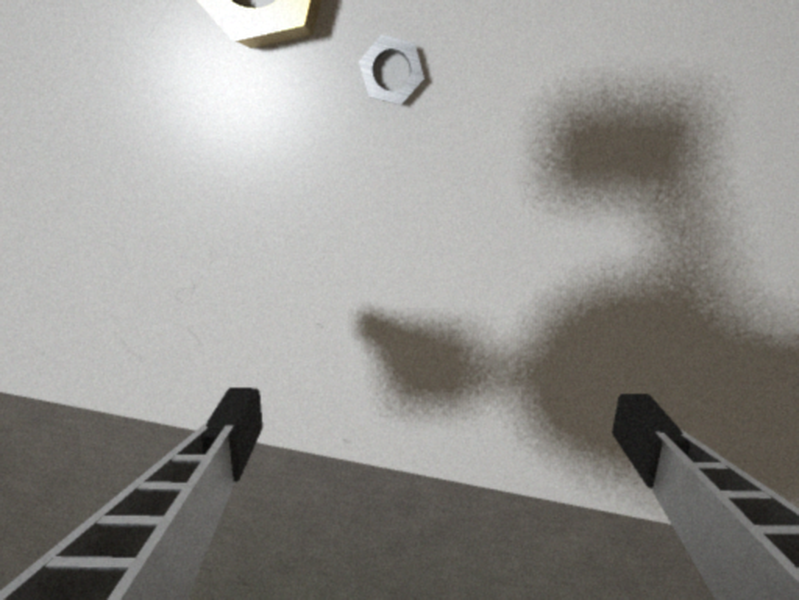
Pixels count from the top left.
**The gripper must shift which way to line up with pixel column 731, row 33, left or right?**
Right, I think.

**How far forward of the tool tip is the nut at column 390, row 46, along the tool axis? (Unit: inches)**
2.9in along the approach axis.

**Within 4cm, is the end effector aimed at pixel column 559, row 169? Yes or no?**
No

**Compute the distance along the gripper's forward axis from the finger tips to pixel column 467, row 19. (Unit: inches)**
3.4in along the approach axis.

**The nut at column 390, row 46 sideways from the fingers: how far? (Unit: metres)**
About 0.013m left.

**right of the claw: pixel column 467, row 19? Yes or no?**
Yes

